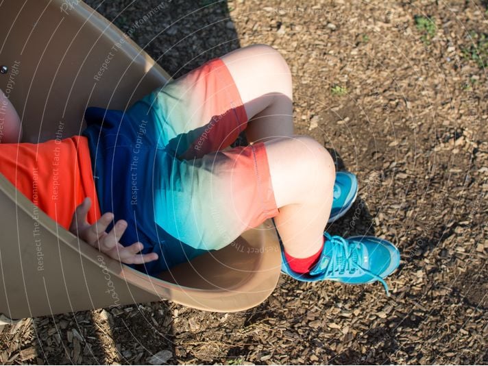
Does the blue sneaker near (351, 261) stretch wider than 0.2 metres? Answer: No.
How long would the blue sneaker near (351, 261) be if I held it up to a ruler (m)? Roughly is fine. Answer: I'd say 0.2 metres.
